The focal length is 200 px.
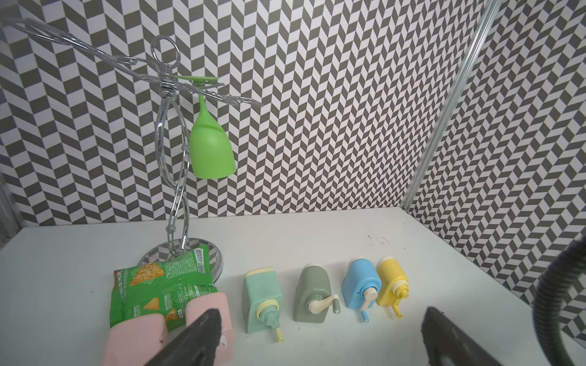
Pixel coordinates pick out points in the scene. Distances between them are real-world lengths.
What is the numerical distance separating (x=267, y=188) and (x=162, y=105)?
1.265 feet

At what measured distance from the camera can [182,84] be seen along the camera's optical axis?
0.271 meters

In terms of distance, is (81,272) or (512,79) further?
(512,79)

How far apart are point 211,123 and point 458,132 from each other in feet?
2.792

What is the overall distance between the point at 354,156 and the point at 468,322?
1.685 feet

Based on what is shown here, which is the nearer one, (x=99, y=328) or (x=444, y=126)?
(x=99, y=328)

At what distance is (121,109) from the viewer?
0.408 metres

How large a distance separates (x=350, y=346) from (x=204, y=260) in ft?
0.972

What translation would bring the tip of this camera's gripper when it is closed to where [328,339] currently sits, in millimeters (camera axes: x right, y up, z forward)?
(30, -186, 271)

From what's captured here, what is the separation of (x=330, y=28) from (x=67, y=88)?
525 mm

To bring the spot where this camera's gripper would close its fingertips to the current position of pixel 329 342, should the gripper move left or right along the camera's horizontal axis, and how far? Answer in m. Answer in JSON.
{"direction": "right", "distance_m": 0.031}

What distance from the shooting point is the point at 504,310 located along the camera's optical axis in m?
0.528

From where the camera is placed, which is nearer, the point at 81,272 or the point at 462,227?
the point at 81,272

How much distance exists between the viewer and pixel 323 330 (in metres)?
0.377

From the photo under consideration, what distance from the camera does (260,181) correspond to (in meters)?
0.619

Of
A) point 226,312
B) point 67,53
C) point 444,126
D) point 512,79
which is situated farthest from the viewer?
point 444,126

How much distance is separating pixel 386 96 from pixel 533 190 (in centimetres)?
49.5

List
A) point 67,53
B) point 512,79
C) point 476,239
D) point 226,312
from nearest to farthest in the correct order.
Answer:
point 226,312, point 67,53, point 512,79, point 476,239

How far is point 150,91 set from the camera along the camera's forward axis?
0.413 m

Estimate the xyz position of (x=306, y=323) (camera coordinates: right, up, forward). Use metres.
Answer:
(-0.009, -0.220, 0.381)

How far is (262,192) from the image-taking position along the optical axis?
63.8 centimetres

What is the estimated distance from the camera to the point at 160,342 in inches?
9.27

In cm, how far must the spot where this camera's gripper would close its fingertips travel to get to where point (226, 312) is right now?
24.2

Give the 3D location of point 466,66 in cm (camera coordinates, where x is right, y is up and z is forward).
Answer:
(53.4, 42.9, 71.2)

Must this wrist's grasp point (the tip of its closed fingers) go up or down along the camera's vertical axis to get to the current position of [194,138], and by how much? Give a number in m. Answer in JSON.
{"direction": "up", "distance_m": 0.151}

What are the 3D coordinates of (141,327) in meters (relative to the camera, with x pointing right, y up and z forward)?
(-0.201, -0.143, 0.241)

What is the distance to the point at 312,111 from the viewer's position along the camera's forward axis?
1.896 ft
